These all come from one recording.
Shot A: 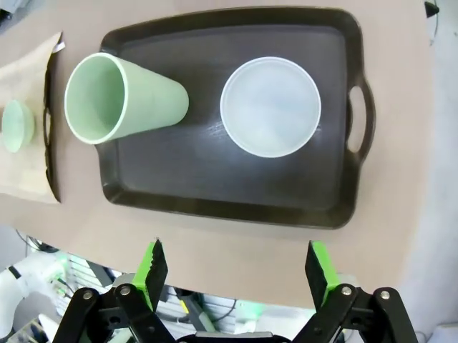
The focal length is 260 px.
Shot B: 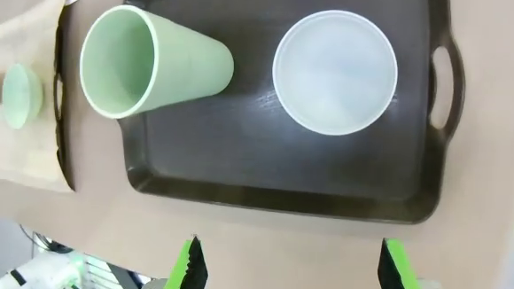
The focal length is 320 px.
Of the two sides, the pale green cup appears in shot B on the left.
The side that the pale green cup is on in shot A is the left.
